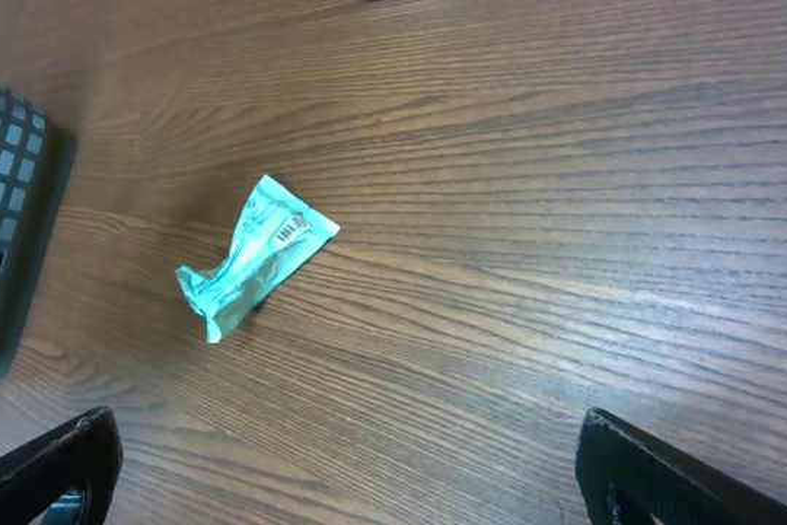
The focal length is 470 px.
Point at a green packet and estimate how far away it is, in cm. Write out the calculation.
Location: (283, 232)
Edge pixels: (191, 305), (303, 201)
Size in pixels = sqrt((303 - 191)**2 + (305 - 201)**2) = 153 px
Real size ~ 12.0 cm
Depth = focal length * real size / size in pixels = 470 * 12.0 / 153 = 36.9 cm
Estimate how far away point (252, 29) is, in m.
0.474
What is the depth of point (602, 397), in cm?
24.7
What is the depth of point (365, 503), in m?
0.303
